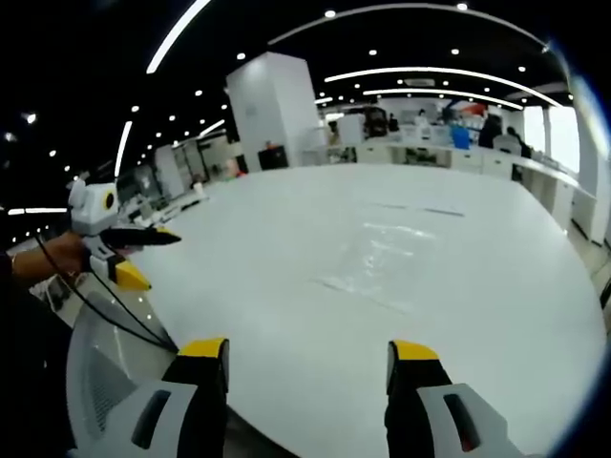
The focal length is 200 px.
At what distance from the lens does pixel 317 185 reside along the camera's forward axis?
84.5 centimetres

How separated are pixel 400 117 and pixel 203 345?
6.40 meters

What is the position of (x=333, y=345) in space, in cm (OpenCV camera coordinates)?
(3.4, 12.6, 22.5)

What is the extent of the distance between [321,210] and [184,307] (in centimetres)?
44.5

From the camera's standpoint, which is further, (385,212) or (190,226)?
(190,226)

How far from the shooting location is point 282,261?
0.40 meters

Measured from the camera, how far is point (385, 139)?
2.42 metres

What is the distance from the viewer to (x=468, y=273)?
10.30 inches

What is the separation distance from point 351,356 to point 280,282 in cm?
18.4

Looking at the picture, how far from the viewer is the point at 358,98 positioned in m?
4.49

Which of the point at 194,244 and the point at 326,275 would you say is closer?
the point at 326,275

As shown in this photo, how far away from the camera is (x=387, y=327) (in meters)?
0.23

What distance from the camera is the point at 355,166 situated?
3.558ft

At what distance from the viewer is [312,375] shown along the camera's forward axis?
194 millimetres

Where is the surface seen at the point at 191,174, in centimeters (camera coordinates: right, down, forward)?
(-300.6, -181.8, 444.7)

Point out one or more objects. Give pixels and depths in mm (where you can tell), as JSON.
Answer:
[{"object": "pillar", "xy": [273, 110], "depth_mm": 2303}, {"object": "chair", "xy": [105, 382]}, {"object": "bag", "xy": [382, 253], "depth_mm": 363}, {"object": "table", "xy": [286, 219], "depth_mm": 580}]

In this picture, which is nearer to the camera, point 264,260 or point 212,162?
point 264,260

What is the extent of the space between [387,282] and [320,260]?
0.14m
